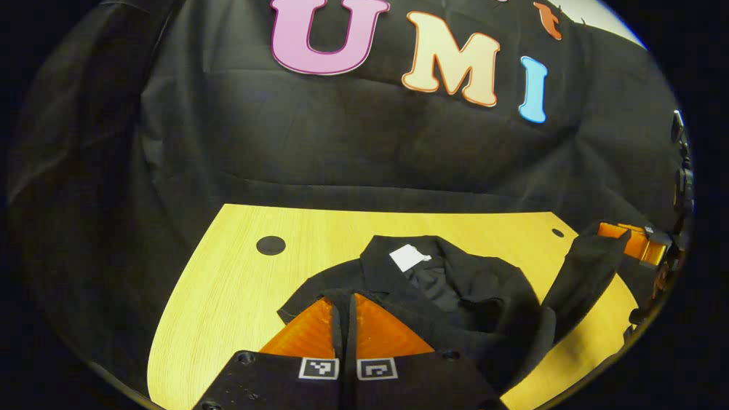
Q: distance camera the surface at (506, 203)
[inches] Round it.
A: 32 in.
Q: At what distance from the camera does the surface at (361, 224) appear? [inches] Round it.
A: 18 in.
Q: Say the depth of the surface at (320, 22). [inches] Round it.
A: 15 in.
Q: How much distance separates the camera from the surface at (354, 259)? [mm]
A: 353 mm.
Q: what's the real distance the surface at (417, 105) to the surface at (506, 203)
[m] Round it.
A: 0.58 m.
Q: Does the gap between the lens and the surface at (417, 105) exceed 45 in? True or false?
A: False.
